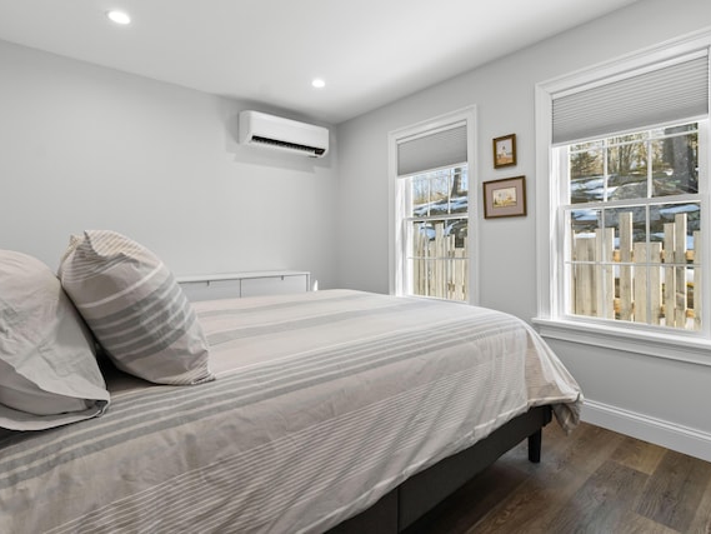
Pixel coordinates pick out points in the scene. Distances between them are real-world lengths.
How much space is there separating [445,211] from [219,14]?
2352mm

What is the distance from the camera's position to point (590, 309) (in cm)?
274

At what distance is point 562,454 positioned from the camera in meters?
2.16

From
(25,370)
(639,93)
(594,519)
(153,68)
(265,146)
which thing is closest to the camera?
(25,370)

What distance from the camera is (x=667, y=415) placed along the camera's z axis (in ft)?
7.52

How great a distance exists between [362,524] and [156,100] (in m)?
3.64

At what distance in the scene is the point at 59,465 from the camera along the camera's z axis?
0.72 metres

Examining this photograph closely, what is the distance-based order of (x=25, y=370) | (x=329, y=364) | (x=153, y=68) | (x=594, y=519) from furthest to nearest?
(x=153, y=68) → (x=594, y=519) → (x=329, y=364) → (x=25, y=370)

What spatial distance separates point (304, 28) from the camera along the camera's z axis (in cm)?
266

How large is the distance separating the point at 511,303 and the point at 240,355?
2.37m

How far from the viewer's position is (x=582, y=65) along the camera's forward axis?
8.55 feet

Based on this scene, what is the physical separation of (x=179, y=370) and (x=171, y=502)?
0.30 m

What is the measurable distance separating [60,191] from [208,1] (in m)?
1.85

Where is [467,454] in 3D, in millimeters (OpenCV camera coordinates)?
(443, 739, 1552)

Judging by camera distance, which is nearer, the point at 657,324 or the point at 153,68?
the point at 657,324

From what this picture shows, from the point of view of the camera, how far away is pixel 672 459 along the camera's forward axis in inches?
84.0

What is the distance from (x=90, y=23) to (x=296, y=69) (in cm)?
143

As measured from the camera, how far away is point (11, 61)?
2834mm

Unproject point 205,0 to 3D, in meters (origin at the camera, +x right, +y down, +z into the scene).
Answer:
(-0.90, -1.60, 2.37)

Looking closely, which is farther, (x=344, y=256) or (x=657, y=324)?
(x=344, y=256)

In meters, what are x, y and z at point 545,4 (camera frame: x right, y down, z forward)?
(1.16, -1.60, 2.40)

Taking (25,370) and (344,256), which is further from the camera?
(344,256)

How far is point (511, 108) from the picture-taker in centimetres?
299
